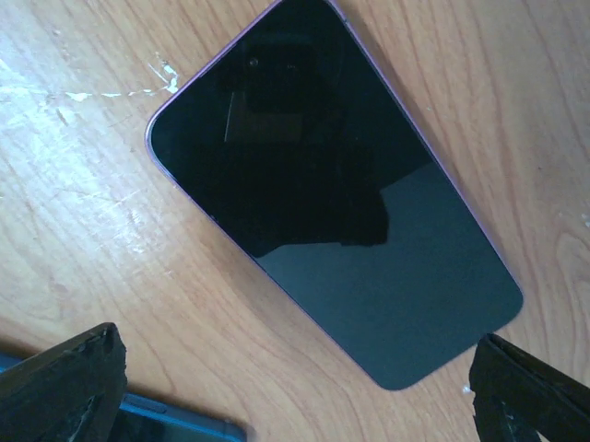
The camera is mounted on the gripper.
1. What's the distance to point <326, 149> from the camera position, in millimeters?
approx. 115 mm
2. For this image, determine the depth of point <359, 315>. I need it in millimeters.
approx. 139 mm
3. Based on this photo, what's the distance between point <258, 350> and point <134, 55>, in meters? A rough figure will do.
approx. 0.12 m
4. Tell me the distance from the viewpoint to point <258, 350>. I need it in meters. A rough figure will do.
approx. 0.15 m
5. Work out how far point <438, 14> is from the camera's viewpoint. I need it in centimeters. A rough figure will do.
approx. 11 cm
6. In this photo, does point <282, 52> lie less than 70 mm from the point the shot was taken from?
no
